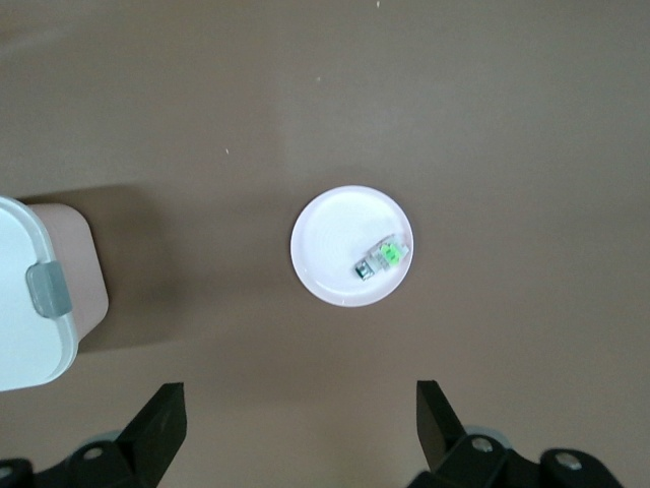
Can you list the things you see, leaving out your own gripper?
Plate, small clear and green item, lidded container
The point at (241, 160) or the point at (240, 448), which one's closer? Answer in a sentence.
Between the point at (241, 160) and the point at (240, 448), the nearer to the camera turns out to be the point at (241, 160).
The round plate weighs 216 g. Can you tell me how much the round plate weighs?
The round plate weighs 216 g.
From the camera's point of view, is the grey clip at (46, 290) or the point at (26, 148) farther away? Answer in a sentence.
Of the point at (26, 148) and the grey clip at (46, 290), the more remote from the camera is the point at (26, 148).
What's the range from the camera to the point at (540, 264), in inches? Answer in a sentence.
The point at (540, 264) appears at a camera distance of 24.3 inches.
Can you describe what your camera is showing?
A white round plate holding a small clear and green item sits on a plain brownish-grey surface, with part of a lidded container at the left and black gripper fingers at the bottom.
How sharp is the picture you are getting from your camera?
Fairly sharp, slightly soft
